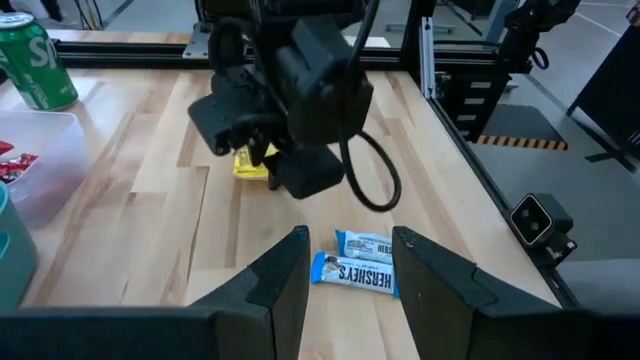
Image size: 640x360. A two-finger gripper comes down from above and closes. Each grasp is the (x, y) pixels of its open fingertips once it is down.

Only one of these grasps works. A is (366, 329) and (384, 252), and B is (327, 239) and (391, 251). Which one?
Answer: B

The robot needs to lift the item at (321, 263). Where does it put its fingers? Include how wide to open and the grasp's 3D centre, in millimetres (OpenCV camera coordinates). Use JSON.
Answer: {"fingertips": [[363, 299], [366, 230]], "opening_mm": 82, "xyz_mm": [43, 82, 334]}

